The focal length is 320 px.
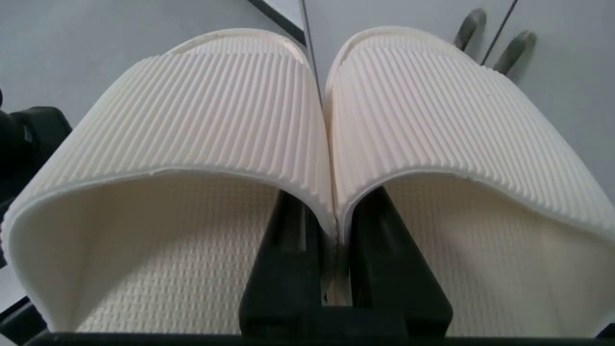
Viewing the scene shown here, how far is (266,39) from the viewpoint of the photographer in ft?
0.559

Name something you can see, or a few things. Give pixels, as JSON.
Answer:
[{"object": "white slippers", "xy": [422, 125]}]

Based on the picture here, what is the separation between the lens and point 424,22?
0.326 m

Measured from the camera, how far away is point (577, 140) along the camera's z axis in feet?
0.914

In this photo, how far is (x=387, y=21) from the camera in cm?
36.7
